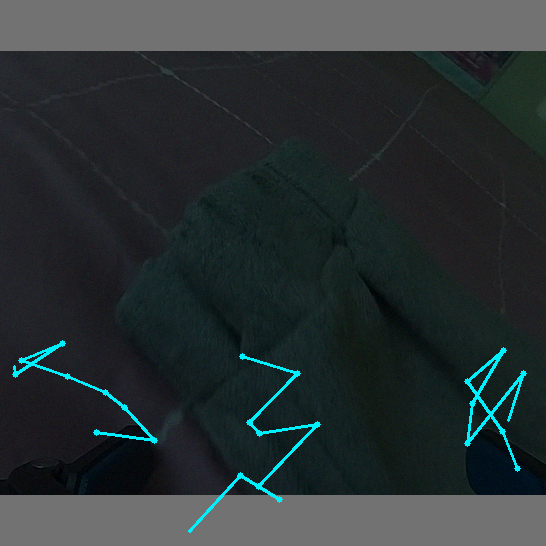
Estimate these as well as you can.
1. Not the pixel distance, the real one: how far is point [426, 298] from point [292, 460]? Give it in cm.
roughly 9.5 centimetres
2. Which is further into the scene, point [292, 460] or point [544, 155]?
point [544, 155]
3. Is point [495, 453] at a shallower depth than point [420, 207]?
yes
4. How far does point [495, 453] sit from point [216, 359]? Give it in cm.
roughly 8.5 centimetres
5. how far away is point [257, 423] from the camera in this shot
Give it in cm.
roughly 15.0 centimetres
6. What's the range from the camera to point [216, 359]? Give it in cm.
roughly 15.8 centimetres
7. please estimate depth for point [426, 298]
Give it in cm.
roughly 20.8 centimetres
